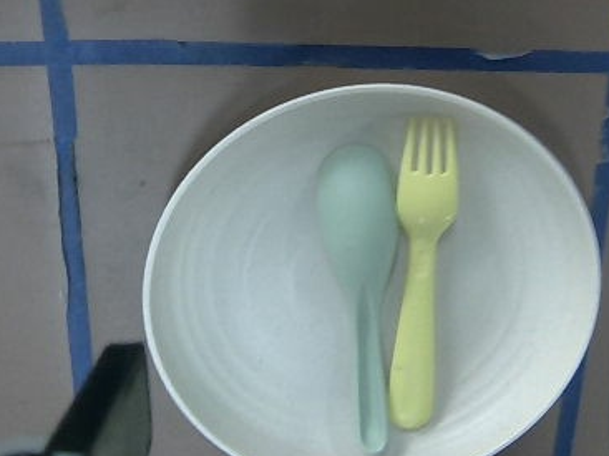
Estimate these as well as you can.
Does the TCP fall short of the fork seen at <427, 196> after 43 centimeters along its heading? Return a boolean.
false
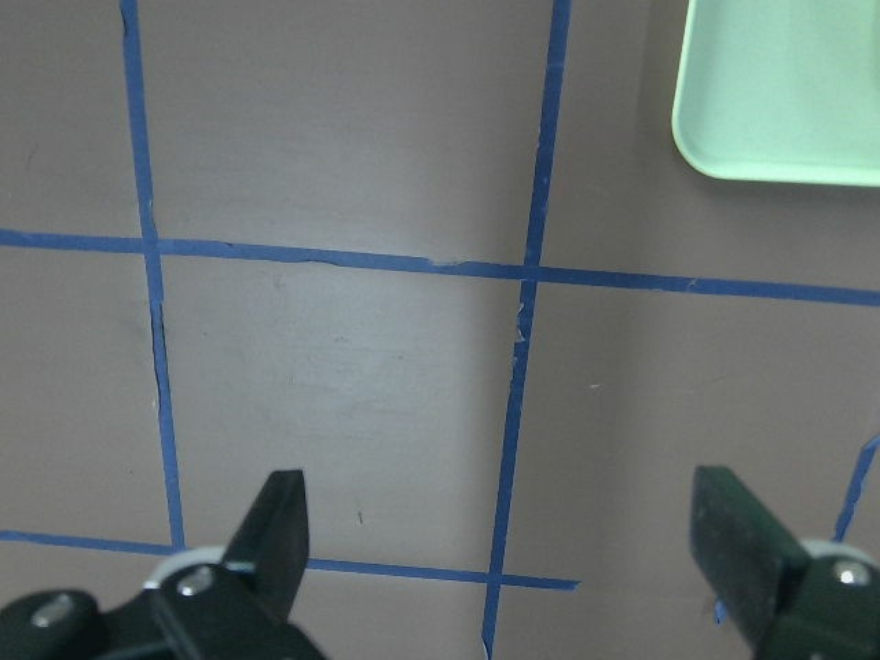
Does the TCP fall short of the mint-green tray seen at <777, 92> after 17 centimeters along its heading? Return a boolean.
true
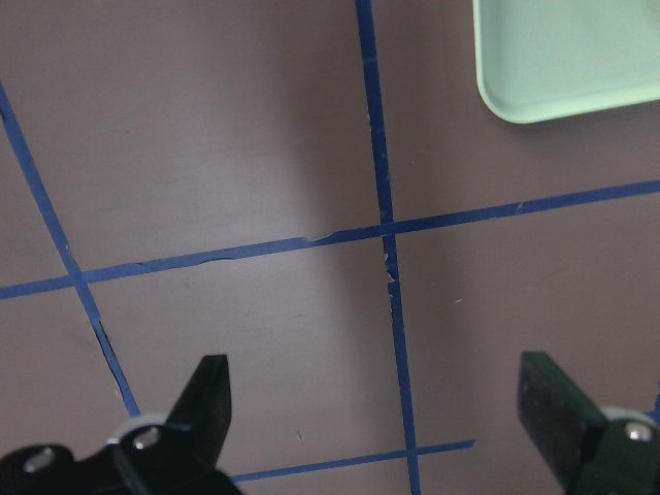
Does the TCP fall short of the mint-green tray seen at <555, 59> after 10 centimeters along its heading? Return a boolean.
true
